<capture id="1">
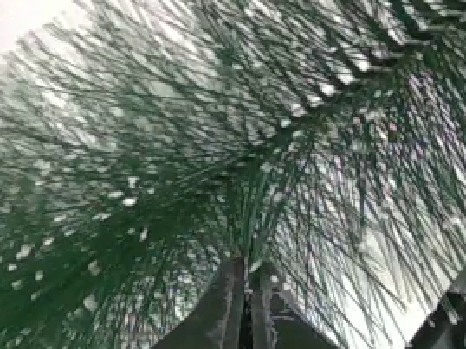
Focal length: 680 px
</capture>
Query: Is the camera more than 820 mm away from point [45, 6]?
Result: No
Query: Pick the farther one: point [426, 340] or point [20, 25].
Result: Point [426, 340]
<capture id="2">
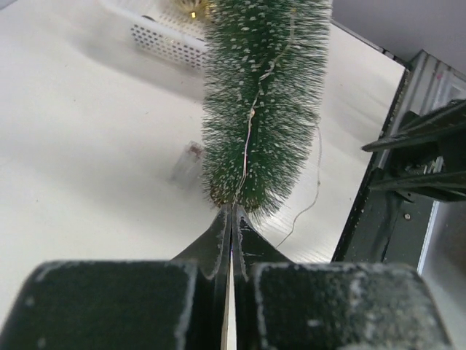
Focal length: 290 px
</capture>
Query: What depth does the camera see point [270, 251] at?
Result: 86 mm
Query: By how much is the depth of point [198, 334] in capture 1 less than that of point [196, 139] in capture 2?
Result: 373 mm
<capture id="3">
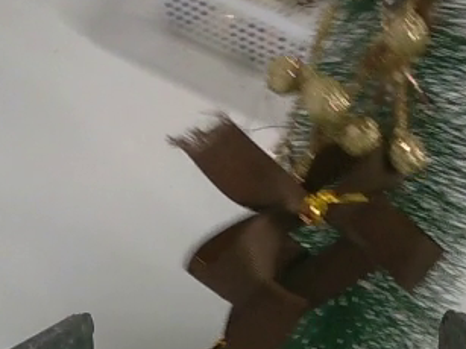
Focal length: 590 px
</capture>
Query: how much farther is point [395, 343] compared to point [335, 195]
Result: 75 mm
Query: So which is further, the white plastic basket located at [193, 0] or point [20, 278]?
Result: The white plastic basket located at [193, 0]
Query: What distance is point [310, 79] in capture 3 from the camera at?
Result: 217 mm
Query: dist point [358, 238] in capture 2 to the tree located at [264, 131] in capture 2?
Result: 296 mm
